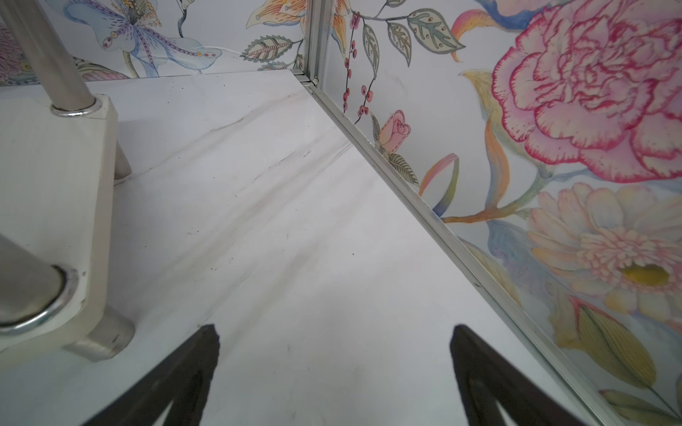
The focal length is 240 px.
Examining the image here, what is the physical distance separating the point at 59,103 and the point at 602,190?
1.418 feet

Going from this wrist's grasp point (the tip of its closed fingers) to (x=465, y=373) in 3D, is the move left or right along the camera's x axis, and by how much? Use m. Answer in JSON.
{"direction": "right", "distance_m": 0.049}

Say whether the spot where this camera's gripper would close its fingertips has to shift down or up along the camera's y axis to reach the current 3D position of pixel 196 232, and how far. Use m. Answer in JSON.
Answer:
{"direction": "up", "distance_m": 0.024}

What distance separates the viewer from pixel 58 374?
0.141m

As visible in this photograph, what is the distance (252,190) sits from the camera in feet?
0.835

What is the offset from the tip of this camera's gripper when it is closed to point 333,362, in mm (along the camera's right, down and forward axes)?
(2, 57, 74)

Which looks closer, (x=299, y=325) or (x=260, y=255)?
(x=299, y=325)

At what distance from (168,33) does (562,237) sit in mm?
581

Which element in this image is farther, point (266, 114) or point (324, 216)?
point (266, 114)

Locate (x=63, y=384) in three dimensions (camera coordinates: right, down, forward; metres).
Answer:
(-0.156, 0.100, 0.139)

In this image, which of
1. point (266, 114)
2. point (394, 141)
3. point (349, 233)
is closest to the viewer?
point (349, 233)

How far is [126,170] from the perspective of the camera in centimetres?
23.8

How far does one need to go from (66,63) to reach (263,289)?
0.210 metres

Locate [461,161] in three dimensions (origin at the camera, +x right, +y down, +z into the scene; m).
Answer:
(0.158, -0.045, 0.290)

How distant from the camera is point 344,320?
0.614 feet

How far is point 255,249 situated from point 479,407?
17.9cm

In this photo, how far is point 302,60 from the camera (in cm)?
50.4

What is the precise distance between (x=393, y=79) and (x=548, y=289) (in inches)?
11.90

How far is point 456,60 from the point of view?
0.872ft

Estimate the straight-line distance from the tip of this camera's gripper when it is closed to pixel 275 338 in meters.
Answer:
0.097

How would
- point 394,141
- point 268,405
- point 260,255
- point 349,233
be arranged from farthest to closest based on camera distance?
point 394,141, point 349,233, point 260,255, point 268,405

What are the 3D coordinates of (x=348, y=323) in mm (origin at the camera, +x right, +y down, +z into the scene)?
(13, 90, 186)

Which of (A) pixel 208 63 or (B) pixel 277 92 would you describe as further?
(A) pixel 208 63

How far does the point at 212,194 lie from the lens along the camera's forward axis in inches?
9.54

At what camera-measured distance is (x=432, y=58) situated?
11.40 inches

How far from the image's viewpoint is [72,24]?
328 millimetres

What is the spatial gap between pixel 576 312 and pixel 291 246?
10.93 inches
